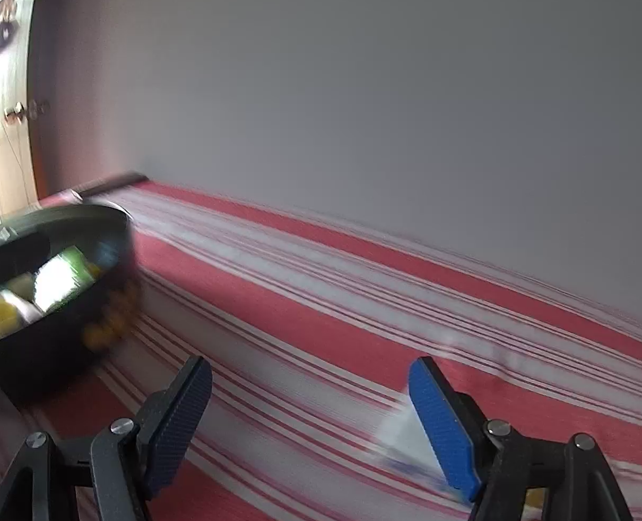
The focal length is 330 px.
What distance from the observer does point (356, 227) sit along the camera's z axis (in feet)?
1.440

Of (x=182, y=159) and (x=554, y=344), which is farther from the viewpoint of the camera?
(x=182, y=159)

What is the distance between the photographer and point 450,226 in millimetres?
410

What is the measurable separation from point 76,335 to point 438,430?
0.207 meters

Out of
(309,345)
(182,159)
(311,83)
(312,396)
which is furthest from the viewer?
(182,159)

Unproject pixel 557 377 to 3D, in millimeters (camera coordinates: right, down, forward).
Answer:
(200, 95, 209)

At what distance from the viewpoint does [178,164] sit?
1.866 feet

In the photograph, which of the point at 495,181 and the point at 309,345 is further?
the point at 495,181

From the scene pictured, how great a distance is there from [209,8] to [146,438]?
0.600 meters

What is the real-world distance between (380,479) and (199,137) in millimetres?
563

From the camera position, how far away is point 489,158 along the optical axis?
0.352 m

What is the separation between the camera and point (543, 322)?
0.280 m

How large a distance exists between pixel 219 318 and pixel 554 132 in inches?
16.46

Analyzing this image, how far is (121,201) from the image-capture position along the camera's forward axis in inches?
18.69

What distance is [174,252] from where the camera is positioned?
0.336 metres

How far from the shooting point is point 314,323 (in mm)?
255

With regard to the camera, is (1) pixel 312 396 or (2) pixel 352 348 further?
(2) pixel 352 348

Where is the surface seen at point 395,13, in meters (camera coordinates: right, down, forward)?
(0.095, -0.312, 0.319)

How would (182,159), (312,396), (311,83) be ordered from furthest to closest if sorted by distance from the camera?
(182,159)
(311,83)
(312,396)

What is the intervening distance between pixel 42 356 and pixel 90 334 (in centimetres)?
4.0

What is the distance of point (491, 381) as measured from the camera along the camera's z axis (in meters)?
0.208

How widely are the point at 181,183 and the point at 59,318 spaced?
48.3cm

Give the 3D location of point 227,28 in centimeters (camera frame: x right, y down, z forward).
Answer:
(-14.4, -37.4, 41.3)
